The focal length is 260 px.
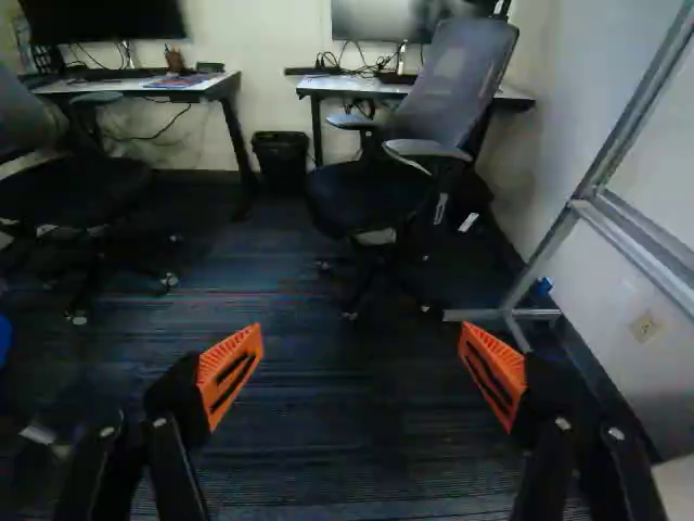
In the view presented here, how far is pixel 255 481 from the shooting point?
77.3cm

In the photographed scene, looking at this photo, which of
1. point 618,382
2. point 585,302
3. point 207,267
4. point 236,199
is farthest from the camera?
point 236,199

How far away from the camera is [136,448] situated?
0.325 ft

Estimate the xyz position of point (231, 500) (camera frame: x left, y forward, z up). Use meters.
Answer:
(0.363, 0.737, -0.669)

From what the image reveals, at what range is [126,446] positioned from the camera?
0.098 m

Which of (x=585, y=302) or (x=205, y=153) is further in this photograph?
(x=205, y=153)

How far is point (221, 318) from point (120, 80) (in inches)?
54.07

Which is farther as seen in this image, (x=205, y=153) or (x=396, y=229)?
(x=205, y=153)

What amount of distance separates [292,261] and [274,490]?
1010 mm

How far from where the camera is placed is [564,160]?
1176 mm

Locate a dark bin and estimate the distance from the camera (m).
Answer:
(282, 162), 1.815 m

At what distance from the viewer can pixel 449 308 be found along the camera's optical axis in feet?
4.149

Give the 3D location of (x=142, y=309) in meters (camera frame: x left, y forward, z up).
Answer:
(0.993, 1.190, -0.181)

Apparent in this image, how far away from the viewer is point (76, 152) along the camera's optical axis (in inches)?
43.84

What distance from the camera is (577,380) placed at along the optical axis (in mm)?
1035

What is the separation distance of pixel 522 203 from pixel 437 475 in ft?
4.582

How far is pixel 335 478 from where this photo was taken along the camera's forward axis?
78.7 cm

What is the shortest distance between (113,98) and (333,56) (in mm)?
1187
